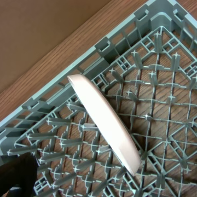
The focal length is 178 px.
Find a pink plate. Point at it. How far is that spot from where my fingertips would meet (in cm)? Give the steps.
Where the fingertips would meet: at (119, 162), depth ~ 9.5 cm
Pink plate: at (104, 123), depth ~ 20.2 cm
Ahead = object depth - fingertip depth = 20.2 - 9.5 = 10.7 cm
Right of the fingertips ~ -1.6 cm
Down from the fingertips ~ -0.6 cm
Total distance = sqrt(ahead**2 + right**2 + down**2) = sqrt(10.7**2 + (-1.6)**2 + (-0.6)**2) = 10.8 cm
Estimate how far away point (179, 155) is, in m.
0.344
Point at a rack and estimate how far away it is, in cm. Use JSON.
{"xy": [186, 109], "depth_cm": 36.1}
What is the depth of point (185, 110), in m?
0.361
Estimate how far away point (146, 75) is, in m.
0.393
